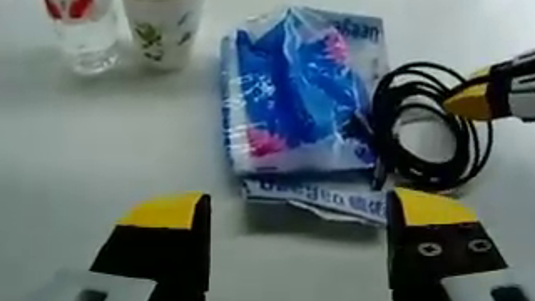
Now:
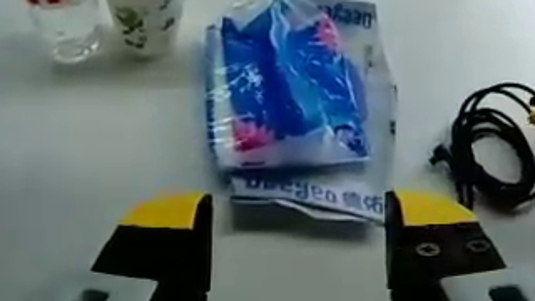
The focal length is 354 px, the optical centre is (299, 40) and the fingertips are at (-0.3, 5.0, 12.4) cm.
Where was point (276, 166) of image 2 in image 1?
[289, 171]
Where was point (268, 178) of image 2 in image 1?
[281, 181]
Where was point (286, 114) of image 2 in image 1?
[299, 122]
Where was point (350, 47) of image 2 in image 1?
[357, 60]
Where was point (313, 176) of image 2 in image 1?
[323, 180]
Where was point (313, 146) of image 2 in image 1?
[323, 153]
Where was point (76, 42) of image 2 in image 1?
[96, 55]
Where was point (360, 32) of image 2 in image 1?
[367, 46]
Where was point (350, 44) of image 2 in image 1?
[358, 57]
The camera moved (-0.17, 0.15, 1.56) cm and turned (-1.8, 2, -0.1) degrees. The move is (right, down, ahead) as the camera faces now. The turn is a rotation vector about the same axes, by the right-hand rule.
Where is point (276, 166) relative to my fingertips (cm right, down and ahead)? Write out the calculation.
Match in image 1: (289, 171)
Lens distortion: small
With the camera's turn undone = (289, 171) rotated by (1.8, -2, 0.1) degrees = (277, 159)
Parallax in y = 159 − 166 = -7 px, too small to triangulate
Depth ≈ 20.4 cm
Right of the camera ≈ -1.4 cm
Down from the camera ≈ 7.6 cm
Offset = (right, down, depth) − fingertips = (-1.4, 7.6, 20.4) − (-0.3, 5.0, 12.4) = (-1.1, 2.6, 8.0) cm
If I closed now, would that point be between the fingertips? no
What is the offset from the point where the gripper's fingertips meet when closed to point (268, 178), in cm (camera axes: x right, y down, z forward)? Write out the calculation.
Match in image 1: (281, 181)
Lens distortion: small
With the camera's turn undone = (281, 181) rotated by (1.8, -2, 0.1) degrees = (269, 169)
Parallax in y = 169 − 178 = -9 px, too small to triangulate
Depth ≈ 20.1 cm
Right of the camera ≈ -1.9 cm
Down from the camera ≈ 8.3 cm
Offset = (right, down, depth) − fingertips = (-1.9, 8.3, 20.1) − (-0.3, 5.0, 12.4) = (-1.6, 3.3, 7.7) cm
If I closed now, would that point be between the fingertips? no
